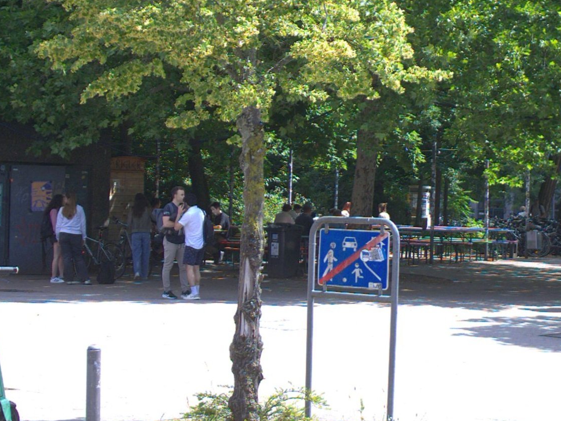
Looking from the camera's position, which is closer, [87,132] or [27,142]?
[87,132]

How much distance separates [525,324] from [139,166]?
50.5ft

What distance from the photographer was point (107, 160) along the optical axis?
3627cm

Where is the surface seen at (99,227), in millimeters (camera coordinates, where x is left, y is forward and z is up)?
(3349, 31875, -306)

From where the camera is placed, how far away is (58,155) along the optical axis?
35166 mm

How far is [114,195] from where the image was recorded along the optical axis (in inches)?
1432

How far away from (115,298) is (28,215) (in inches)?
311

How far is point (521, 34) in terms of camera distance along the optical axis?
26.8 metres

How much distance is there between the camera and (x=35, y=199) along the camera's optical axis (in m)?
34.6

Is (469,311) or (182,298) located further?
(182,298)

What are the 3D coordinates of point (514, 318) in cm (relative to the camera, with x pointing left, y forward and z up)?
(-335, 2458, -153)

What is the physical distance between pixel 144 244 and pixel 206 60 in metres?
22.7

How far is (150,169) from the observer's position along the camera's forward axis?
37994mm

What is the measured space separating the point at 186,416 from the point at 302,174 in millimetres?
35555

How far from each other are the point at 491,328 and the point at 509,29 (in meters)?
6.34

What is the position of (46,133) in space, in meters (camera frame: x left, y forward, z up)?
(4.72, 34.88, 1.55)

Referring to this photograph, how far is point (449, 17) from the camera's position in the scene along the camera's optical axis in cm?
2689

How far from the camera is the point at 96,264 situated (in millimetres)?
31857

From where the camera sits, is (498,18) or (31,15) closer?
(498,18)

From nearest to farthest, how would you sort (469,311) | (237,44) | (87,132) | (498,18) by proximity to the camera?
1. (237,44)
2. (469,311)
3. (498,18)
4. (87,132)

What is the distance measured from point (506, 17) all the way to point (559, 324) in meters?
5.91

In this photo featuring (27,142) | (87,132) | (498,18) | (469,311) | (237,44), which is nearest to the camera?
(237,44)

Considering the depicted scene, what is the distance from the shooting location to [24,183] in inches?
1361
